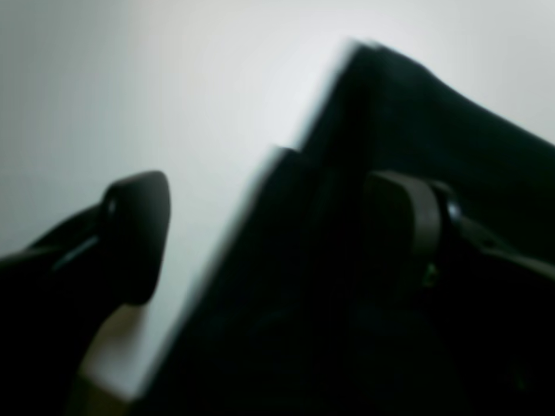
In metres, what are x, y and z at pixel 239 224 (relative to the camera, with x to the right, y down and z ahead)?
(-0.018, 0.008, 0.151)

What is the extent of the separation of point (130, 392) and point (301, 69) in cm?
18.0

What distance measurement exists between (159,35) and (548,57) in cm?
22.2

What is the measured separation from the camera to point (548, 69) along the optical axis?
0.18 metres

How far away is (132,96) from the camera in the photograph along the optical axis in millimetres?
169

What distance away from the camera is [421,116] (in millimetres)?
156

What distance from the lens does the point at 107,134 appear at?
0.17 m

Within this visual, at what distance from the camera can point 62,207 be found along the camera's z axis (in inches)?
6.15

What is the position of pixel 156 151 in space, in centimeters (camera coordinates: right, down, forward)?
(-6.3, -2.9, 16.5)

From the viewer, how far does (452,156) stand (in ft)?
0.51

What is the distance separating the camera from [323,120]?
162 mm

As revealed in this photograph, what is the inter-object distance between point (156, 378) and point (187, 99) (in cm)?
13.7

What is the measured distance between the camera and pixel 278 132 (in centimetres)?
17.0

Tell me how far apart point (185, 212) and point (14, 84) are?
0.12 metres

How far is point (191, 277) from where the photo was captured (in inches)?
5.76

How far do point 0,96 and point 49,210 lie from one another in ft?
0.23

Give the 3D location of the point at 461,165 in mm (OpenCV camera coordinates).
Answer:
(88, -20, 155)

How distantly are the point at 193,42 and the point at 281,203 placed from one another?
4.21 inches
